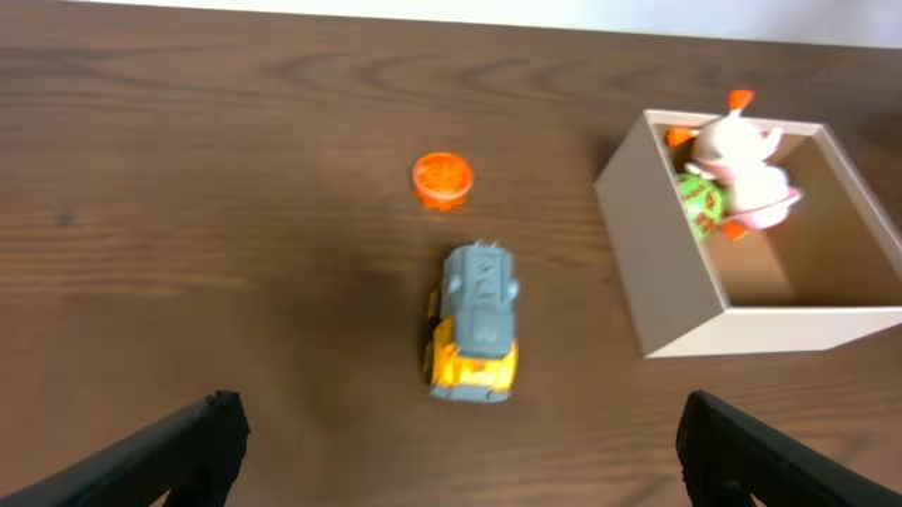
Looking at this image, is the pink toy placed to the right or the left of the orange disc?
Right.
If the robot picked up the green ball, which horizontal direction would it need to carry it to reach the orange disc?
Left.
